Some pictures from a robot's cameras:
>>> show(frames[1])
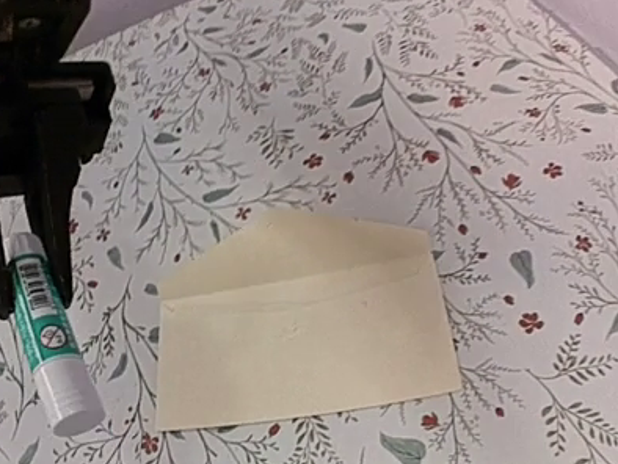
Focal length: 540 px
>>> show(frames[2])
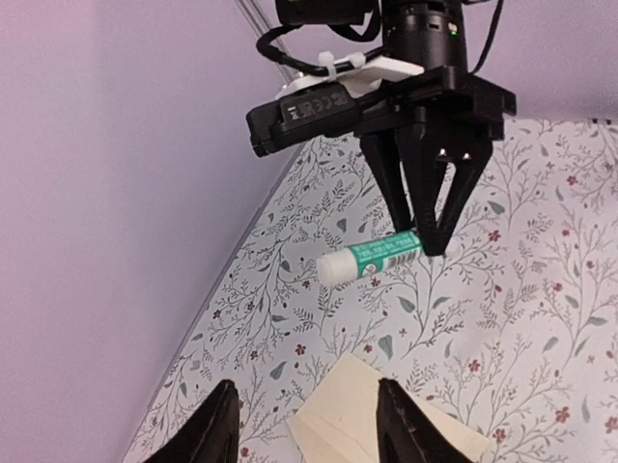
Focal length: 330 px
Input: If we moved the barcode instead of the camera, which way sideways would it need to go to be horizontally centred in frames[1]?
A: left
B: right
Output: B
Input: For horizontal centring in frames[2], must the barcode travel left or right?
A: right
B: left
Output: B
